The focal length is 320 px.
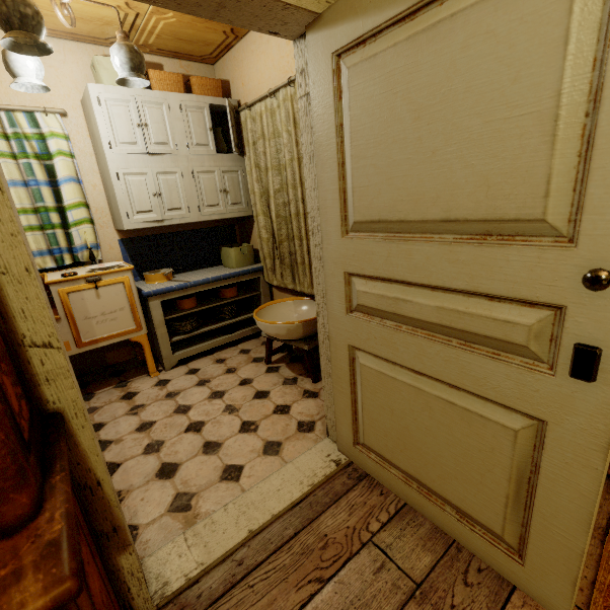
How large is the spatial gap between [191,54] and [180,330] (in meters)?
2.75

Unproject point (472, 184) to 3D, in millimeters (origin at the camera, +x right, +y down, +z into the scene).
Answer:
(497, -356, 959)

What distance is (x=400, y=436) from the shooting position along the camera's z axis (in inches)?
58.2

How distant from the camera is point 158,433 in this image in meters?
2.29

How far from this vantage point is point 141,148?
281cm

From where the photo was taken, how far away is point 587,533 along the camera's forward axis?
0.96m

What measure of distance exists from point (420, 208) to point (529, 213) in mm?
331

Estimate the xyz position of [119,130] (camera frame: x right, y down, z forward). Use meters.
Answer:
(-1.54, -1.45, 2.69)

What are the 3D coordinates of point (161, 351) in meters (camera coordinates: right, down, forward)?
(-1.37, 0.44, 3.10)

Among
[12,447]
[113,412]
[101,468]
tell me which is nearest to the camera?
[12,447]

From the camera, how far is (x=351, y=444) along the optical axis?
1807 mm

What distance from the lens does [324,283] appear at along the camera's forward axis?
5.31 ft

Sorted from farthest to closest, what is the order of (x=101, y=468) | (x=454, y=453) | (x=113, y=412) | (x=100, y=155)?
1. (x=100, y=155)
2. (x=113, y=412)
3. (x=454, y=453)
4. (x=101, y=468)

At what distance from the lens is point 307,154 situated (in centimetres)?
152

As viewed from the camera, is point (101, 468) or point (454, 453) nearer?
point (101, 468)

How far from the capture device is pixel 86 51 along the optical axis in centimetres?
284

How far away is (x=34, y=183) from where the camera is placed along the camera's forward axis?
8.94 ft

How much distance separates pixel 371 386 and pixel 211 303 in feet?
7.59

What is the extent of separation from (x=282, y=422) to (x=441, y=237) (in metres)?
1.70

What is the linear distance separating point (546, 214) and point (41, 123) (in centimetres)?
357

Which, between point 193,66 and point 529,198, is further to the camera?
point 193,66

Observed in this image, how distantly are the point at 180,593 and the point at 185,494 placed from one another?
0.49 metres
